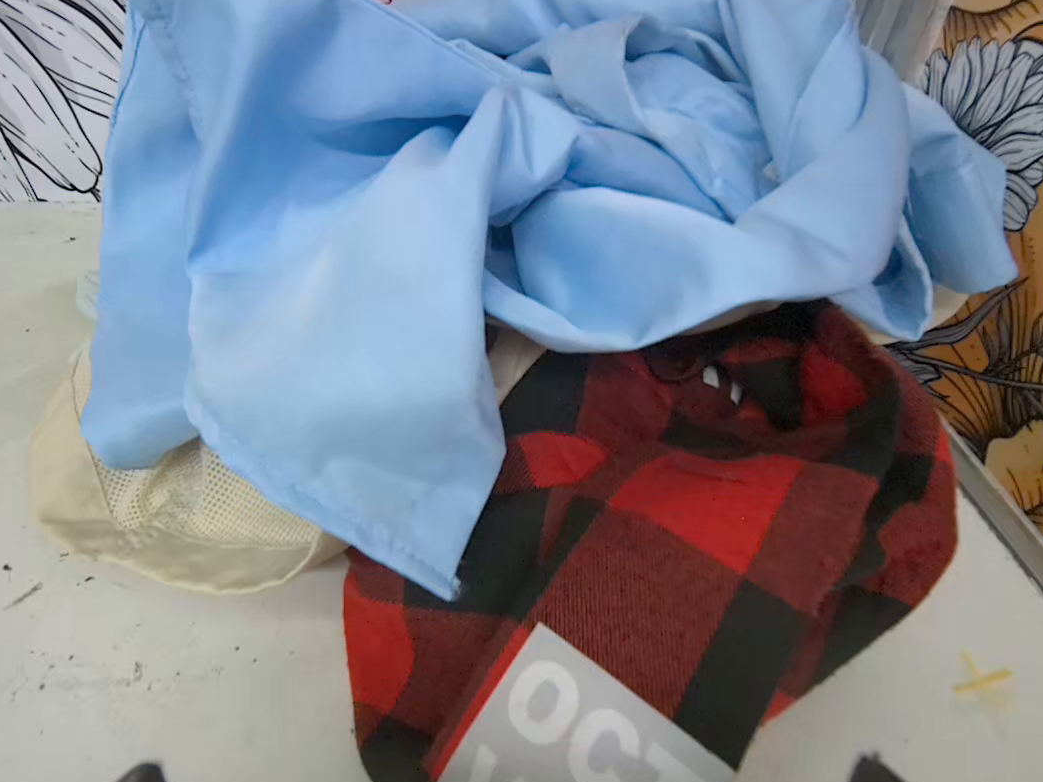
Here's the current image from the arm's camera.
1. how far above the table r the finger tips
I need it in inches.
3.8 inches
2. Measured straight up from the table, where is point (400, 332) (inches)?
4.1 inches
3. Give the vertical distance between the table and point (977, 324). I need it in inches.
0.0 inches
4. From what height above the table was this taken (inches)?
7.8 inches
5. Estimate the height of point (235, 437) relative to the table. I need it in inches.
3.1 inches
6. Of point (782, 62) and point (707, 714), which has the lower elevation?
Point (707, 714)
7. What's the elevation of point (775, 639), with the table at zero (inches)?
2.8 inches
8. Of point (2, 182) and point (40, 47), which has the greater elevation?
Point (40, 47)
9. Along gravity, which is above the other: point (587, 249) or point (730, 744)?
Point (587, 249)
